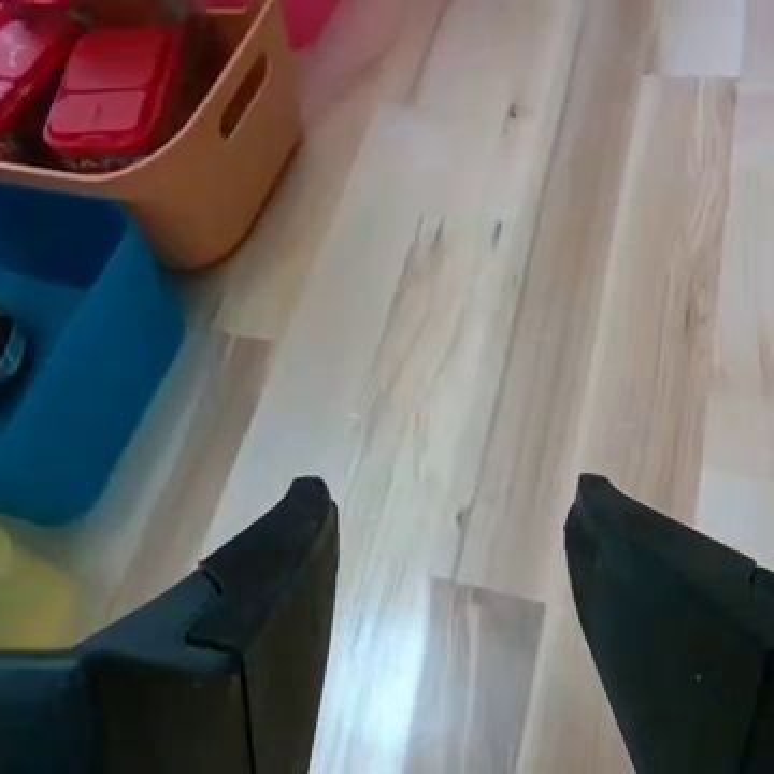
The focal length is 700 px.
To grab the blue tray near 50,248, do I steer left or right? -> left
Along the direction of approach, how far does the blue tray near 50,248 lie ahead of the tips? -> 0.236 metres
